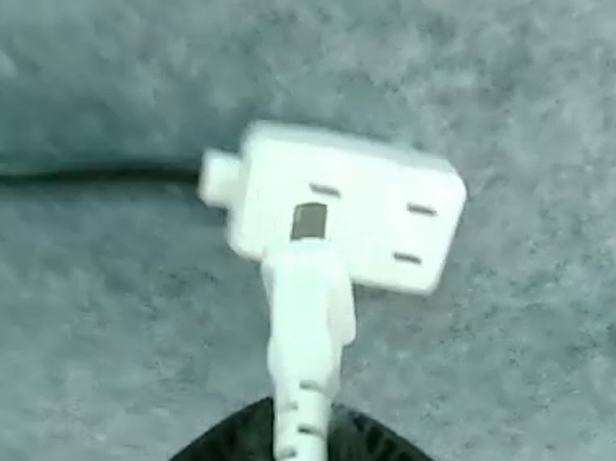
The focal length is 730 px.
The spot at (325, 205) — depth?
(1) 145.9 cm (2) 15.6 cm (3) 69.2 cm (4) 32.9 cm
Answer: (2) 15.6 cm
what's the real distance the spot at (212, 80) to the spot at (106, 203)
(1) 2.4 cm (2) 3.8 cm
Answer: (2) 3.8 cm
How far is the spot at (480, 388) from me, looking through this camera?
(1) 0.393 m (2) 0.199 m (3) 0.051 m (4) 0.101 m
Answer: (2) 0.199 m
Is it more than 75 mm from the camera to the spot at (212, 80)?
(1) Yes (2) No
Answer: (1) Yes
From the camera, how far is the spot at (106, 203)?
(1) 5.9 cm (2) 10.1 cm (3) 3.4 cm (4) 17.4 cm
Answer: (4) 17.4 cm
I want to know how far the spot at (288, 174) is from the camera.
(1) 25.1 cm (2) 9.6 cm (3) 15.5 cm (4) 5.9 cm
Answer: (3) 15.5 cm
